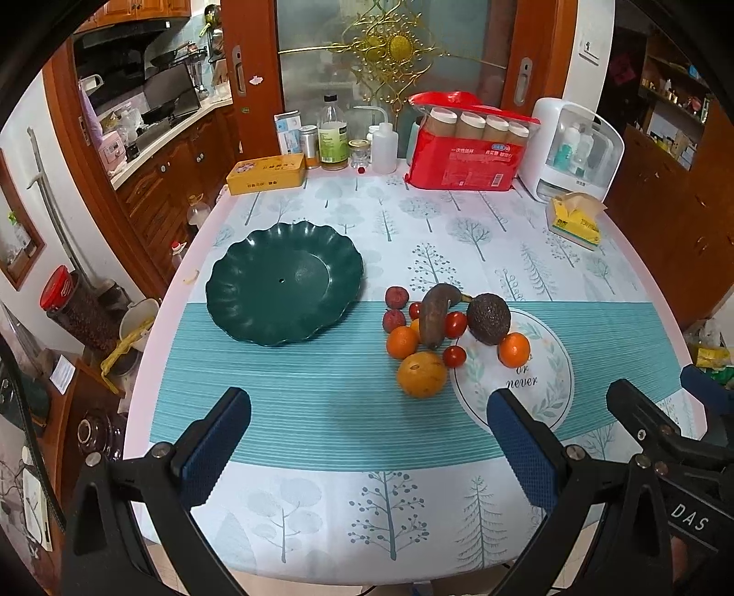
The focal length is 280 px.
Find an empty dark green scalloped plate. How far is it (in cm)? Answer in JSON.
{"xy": [283, 282], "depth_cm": 40.9}
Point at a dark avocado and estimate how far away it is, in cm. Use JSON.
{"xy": [488, 318], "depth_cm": 32.4}
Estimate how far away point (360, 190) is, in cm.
58.0
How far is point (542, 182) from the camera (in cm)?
55.0
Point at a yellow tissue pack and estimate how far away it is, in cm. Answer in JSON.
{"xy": [576, 219], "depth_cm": 47.9}
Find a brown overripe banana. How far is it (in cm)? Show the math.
Pixel: (434, 313)
Endpoints: (419, 308), (445, 319)
Apparent size = √((445 - 419)² + (319 - 308)²) = 28 px
Real size ≈ 3.3 cm
Distance = focal length · real size / apparent size = 280 · 3.3 / 28 = 33.0 cm
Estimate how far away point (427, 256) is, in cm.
45.7
